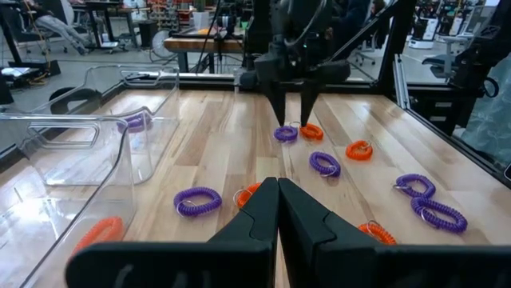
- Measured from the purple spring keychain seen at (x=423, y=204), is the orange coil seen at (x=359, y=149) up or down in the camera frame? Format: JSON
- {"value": "up"}
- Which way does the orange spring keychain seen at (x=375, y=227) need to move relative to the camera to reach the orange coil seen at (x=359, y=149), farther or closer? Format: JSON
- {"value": "farther"}
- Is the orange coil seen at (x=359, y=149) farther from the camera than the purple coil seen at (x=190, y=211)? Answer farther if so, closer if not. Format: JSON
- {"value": "farther"}
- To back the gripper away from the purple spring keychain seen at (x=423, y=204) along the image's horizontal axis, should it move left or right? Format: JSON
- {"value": "left"}
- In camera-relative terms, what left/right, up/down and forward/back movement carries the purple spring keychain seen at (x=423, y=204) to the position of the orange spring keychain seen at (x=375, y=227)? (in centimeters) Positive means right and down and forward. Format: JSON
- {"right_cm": -8.0, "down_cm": 1.5, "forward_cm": -4.4}
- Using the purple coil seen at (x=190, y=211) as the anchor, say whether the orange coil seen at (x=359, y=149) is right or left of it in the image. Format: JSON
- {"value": "right"}
